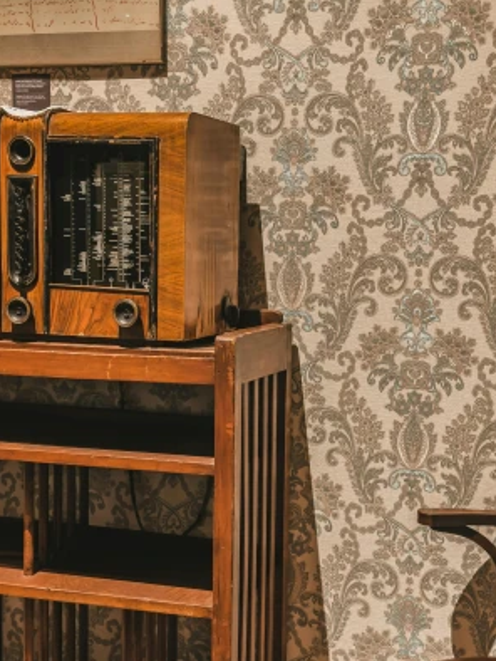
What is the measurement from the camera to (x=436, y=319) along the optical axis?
7.16 feet

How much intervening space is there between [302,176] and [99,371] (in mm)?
622

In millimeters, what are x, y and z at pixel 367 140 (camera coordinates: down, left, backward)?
(-382, -241, -2200)

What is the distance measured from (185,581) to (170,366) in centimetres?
43

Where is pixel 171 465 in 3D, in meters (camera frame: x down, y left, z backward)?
(0.24, 0.13, -1.89)

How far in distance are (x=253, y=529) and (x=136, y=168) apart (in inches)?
27.3

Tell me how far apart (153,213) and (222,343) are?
0.27m

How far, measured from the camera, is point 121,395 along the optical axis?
239 centimetres

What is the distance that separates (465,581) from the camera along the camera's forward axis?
2.19 m

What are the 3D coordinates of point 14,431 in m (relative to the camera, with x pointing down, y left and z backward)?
(0.20, 0.46, -2.16)

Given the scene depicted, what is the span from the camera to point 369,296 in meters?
2.22

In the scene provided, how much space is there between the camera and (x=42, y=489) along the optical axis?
84.2 inches

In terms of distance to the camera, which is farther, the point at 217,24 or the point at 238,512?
the point at 217,24

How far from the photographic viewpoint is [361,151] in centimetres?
221

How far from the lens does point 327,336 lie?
2248mm

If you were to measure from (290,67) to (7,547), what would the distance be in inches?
44.9

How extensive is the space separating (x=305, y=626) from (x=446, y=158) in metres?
1.01

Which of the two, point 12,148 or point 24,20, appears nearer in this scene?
point 12,148

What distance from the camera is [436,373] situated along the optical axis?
2190 mm

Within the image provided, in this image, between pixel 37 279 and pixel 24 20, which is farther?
pixel 24 20

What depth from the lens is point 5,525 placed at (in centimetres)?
241
